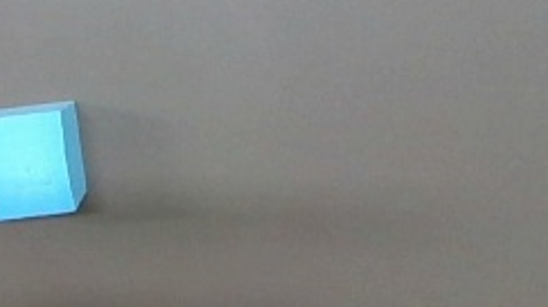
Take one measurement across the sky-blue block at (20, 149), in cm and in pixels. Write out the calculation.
Real size ≈ 6.1 cm
Edge pixels: (16, 109), (29, 215)
Size in pixels = sqrt((29 - 16)^2 + (215 - 109)^2) = 107 px
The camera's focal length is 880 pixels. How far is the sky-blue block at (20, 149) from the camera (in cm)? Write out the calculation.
Distance from the camera = focal length * real size / size in pixels = 880 * 6.1 / 107 = 50.2 cm
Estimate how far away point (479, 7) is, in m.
0.540
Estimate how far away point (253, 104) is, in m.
0.553
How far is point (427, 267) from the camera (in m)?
0.567
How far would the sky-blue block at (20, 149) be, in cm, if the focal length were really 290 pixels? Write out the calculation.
Distance from the camera = focal length * real size / size in pixels = 290 * 6.1 / 107 = 16.5 cm
